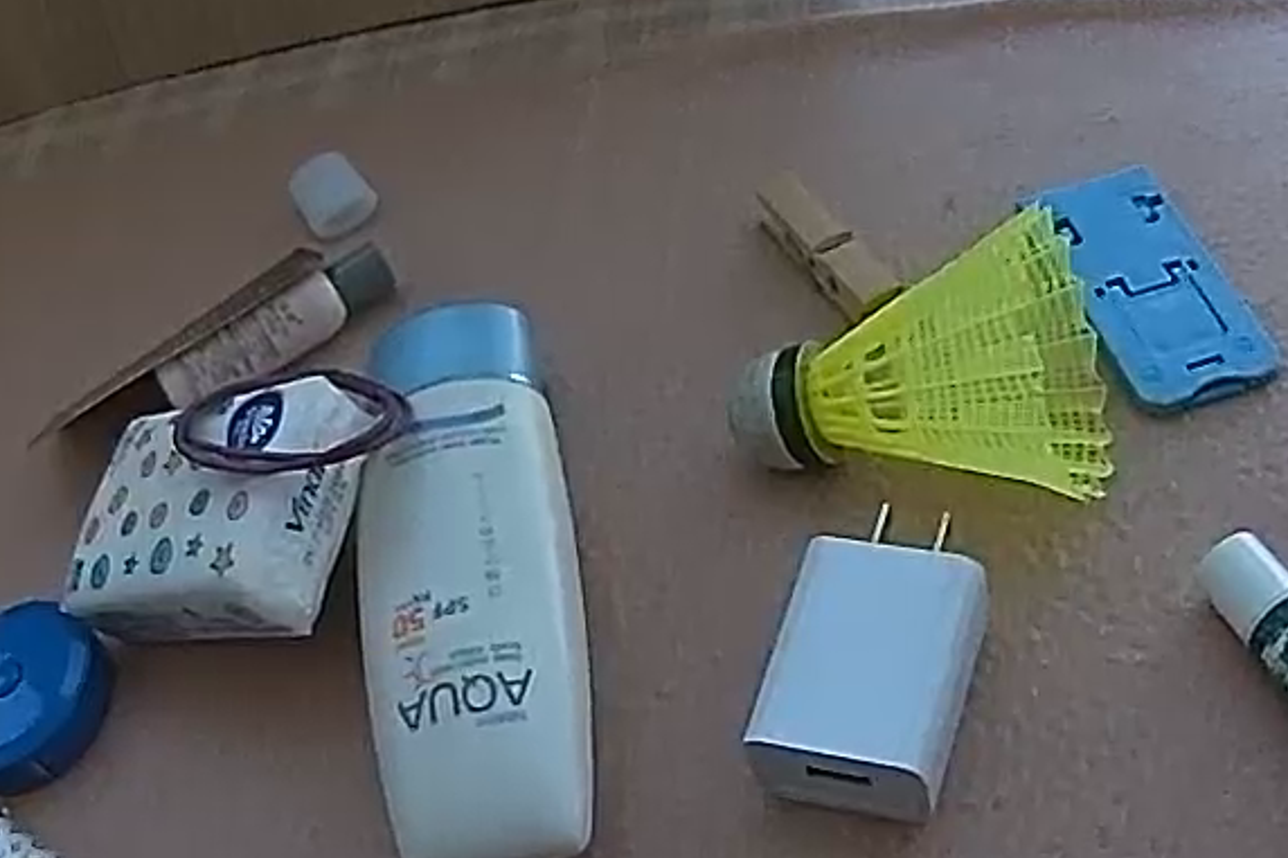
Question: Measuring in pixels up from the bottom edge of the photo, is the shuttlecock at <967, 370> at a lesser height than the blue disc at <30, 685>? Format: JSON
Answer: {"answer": "no"}

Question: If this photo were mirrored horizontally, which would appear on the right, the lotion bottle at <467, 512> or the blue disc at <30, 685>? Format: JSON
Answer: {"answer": "the blue disc"}

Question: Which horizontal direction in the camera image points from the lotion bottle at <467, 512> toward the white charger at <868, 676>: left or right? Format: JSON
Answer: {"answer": "right"}

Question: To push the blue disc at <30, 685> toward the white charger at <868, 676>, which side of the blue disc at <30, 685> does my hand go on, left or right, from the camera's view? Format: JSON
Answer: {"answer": "left"}

